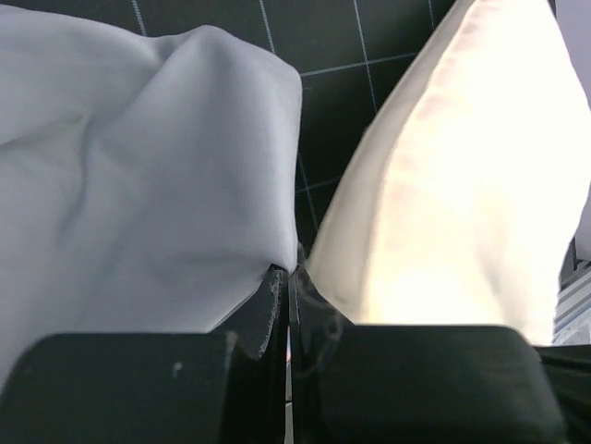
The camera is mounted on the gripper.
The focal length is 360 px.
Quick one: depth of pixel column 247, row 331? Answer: It's about 7.9 cm away.
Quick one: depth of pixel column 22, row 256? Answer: It's about 24.4 cm away.
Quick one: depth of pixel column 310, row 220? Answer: It's about 37.7 cm away.
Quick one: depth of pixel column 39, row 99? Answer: It's about 24.5 cm away.
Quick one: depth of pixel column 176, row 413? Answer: It's about 3.0 cm away.
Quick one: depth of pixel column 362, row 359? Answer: It's about 3.3 cm away.
